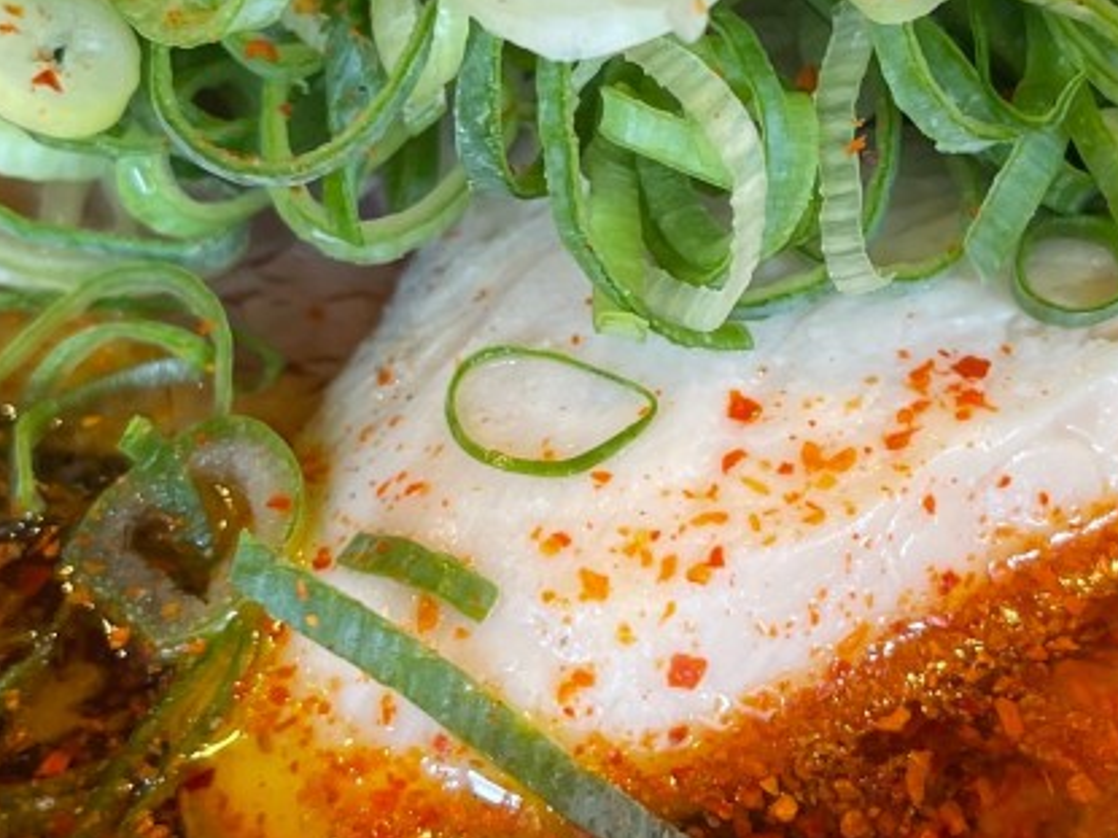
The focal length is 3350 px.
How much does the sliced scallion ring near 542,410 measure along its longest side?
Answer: 10 mm
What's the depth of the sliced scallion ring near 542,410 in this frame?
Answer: 166 mm
